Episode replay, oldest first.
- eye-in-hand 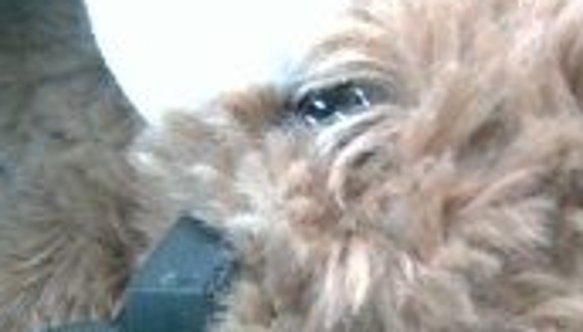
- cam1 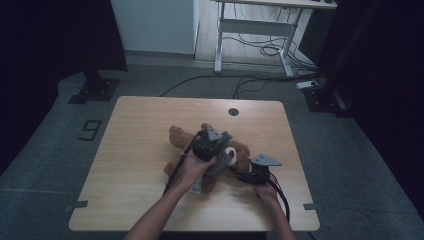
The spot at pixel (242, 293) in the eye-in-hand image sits 2.9 in from the camera.
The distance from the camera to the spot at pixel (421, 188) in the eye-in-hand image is 2.7 in.
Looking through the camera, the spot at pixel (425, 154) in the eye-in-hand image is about 2.7 in away.
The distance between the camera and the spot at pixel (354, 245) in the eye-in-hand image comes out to 2.7 in.
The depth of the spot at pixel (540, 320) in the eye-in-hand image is 2.4 in.
